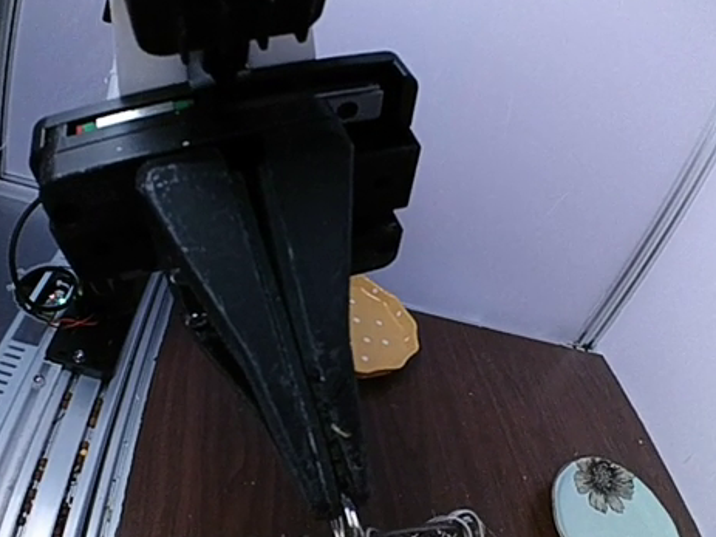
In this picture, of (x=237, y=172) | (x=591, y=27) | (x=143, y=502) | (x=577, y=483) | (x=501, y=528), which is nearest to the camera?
(x=237, y=172)

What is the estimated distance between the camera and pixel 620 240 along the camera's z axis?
2.634ft

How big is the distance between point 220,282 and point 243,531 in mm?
354

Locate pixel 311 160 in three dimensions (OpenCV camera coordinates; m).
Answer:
(-0.010, -0.023, 0.109)

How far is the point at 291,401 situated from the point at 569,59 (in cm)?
68.5

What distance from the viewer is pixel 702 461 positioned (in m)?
0.593

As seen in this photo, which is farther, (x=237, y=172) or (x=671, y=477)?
(x=671, y=477)

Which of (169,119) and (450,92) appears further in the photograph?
(450,92)

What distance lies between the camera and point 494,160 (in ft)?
2.315

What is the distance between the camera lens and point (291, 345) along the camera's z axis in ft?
0.320

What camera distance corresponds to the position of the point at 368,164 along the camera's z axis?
0.143 meters

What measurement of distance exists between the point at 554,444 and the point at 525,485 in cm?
9.8

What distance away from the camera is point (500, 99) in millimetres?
658

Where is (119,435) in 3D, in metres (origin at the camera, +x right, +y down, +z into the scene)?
(-0.203, 0.143, 0.403)

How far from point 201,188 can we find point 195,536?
0.352m

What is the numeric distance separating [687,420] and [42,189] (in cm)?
81.0

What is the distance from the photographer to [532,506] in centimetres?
50.4

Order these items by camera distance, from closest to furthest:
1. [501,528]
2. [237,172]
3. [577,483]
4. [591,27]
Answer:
[237,172], [501,528], [577,483], [591,27]

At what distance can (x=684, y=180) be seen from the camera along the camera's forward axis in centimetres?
74.0

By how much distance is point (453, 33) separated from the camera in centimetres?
60.4

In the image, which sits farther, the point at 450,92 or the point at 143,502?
the point at 450,92

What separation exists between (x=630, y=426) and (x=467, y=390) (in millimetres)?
296

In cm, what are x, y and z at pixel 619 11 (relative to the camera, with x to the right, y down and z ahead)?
(35.6, -34.7, 59.5)
